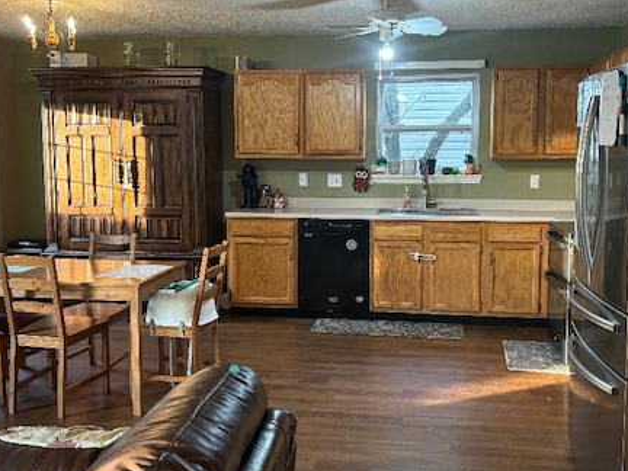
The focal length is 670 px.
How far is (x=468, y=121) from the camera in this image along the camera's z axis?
235 inches

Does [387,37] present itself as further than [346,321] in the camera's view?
No

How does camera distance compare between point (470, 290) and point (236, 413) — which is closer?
point (236, 413)

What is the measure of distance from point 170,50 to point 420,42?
7.17ft

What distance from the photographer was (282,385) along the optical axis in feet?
13.6

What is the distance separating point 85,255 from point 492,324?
3.48 meters

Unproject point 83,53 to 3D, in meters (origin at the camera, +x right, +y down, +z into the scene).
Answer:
(-2.13, -1.68, 6.11)

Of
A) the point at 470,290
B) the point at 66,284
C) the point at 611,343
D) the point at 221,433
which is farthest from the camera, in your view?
the point at 470,290

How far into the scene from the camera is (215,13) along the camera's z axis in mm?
4923

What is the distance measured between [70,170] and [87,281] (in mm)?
2477

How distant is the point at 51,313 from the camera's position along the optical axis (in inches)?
145

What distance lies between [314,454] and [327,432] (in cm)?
26

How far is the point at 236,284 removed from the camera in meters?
5.74

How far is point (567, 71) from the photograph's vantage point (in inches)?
212

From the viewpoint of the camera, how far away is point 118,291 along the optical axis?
142 inches

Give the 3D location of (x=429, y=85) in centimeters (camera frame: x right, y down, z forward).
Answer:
(104, -135, 598)

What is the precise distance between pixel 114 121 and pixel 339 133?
1930mm

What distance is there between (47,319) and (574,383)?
2990 mm

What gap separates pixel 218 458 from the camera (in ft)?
4.46

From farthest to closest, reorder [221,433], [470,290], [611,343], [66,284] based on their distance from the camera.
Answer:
[470,290]
[66,284]
[611,343]
[221,433]

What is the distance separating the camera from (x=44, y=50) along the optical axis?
626 centimetres

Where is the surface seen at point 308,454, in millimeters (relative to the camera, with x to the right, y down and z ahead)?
(-24, 1039, 3233)

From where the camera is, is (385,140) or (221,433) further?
(385,140)
